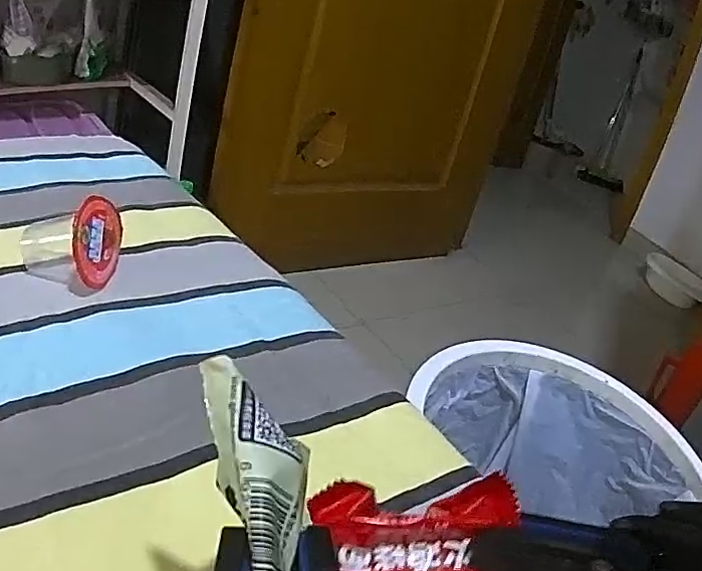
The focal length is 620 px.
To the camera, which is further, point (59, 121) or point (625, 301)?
point (625, 301)

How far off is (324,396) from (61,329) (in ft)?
0.409

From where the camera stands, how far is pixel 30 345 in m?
0.245

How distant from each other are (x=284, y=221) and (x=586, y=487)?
3.208ft

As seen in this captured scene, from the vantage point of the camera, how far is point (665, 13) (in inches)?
121.25

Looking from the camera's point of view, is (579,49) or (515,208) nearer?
(515,208)

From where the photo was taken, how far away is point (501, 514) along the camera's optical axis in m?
0.200

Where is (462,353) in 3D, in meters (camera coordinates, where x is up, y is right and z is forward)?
(-0.045, 0.077, 0.418)

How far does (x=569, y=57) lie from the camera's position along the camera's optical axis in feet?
9.637

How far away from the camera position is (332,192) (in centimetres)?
136.4

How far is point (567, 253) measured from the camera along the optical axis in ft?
7.029

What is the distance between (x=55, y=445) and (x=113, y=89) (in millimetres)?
1200

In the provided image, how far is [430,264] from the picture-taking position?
1677 mm

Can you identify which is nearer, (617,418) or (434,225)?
(617,418)

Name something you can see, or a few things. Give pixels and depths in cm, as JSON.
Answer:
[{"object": "pale wrapper", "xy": [259, 487], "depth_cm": 10.7}]

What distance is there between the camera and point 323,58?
45.80 inches

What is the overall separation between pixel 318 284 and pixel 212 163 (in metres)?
0.385

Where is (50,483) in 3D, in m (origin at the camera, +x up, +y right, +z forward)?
(-0.067, -0.104, 0.188)
